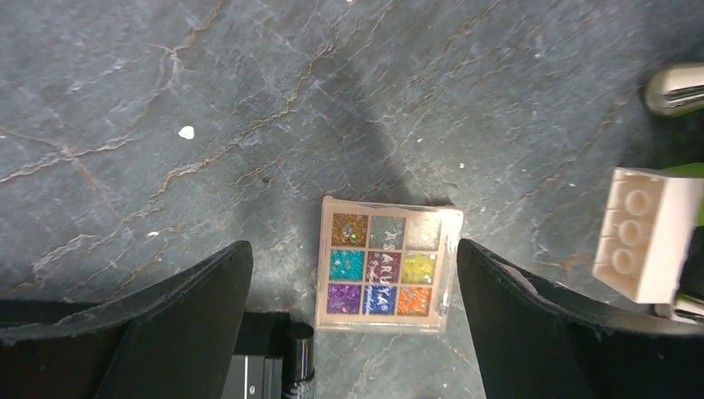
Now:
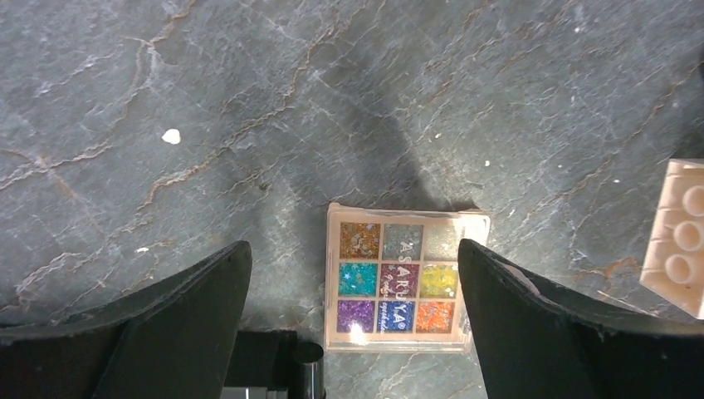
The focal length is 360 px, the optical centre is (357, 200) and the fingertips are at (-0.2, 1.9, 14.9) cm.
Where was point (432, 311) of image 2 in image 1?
[412, 296]
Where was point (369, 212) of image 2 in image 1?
[359, 204]
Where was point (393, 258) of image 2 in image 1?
[379, 246]
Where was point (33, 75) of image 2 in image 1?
[67, 74]
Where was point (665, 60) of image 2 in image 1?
[609, 84]
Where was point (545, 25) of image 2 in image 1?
[510, 50]
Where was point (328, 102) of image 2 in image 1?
[326, 108]
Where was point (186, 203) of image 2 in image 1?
[196, 192]
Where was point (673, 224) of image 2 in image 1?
[618, 223]
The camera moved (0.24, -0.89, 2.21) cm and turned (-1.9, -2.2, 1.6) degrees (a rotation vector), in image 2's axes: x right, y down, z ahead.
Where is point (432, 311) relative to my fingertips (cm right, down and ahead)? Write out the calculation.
Match in image 1: (412, 296)
Lens distortion: small
Corrected for the turn = (412, 296) rotated by (1.9, 2.2, -1.6) degrees = (428, 282)
Parallax in y = 282 − 311 = -29 px
Pixels from centre = 282 − 200 = 82 px
Depth = (focal length × move down − pixels from centre × move ahead) / parallax = (360 × (-0.89) − 82 × 2.21) / (-29) = (-320.4 − 181.22) / (-29) = -501.62 / (-29) = 17.3 cm
Right of the camera = (x − centre x) × depth / focal length = (432 − 357) × 17.3 / 360 = 3.6 cm
Down from the camera = (y − centre y) × depth / focal length = (311 − 200) × 17.3 / 360 = 5.3 cm
Offset = (right, down, depth) − fingertips = (3.6, 5.3, 17.3) − (-0.2, 1.9, 14.9) = (3.8, 3.4, 2.4) cm
If I closed now, would that point be between the fingertips? no
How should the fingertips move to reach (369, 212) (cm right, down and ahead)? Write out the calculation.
Match in image 1: (359, 204)
Lens distortion: small
Corrected for the turn = (359, 204) rotated by (1.9, 2.2, -1.6) degrees = (373, 192)
Parallax in y = 192 − 212 = -20 px
Pixels from centre = 192 − 200 = -8 px
Depth = (focal length × move down − pixels from centre × move ahead) / parallax = (360 × (-0.89) − (-8) × 2.21) / (-20) = (-320.4 − (-17.68)) / (-20) = -302.72 / (-20) = 15.1 cm
Right of the camera = (x − centre x) × depth / focal length = (369 − 357) × 15.1 / 360 = 0.5 cm
Down from the camera = (y − centre y) × depth / focal length = (212 − 200) × 15.1 / 360 = 0.5 cm
Offset = (right, down, depth) − fingertips = (0.5, 0.5, 15.1) − (-0.2, 1.9, 14.9) = (0.7, -1.4, 0.2) cm
If I closed now, would that point be between the fingertips? maybe
